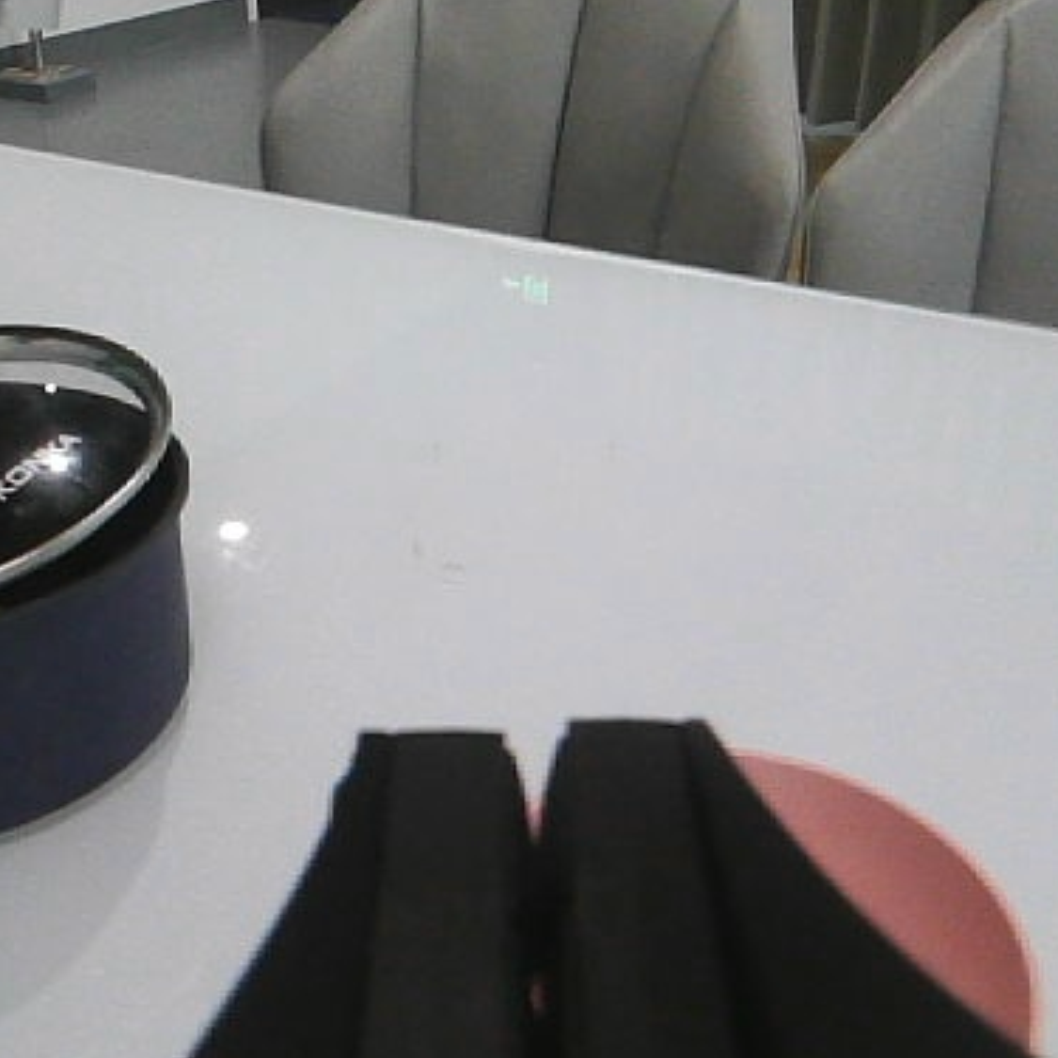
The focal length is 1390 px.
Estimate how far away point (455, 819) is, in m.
0.10
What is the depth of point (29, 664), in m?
0.41
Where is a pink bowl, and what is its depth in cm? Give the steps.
Pixel: (907, 892)
Edge pixels: (791, 760), (1040, 1009)
Size in pixels = √((1040 - 791)² + (1009 - 760)²) = 352 px
Actual size ≈ 8.8 cm
Depth = focal length · actual size / size in pixels = 1390 · 8.8 / 352 = 34.8 cm
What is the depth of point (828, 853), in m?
0.38
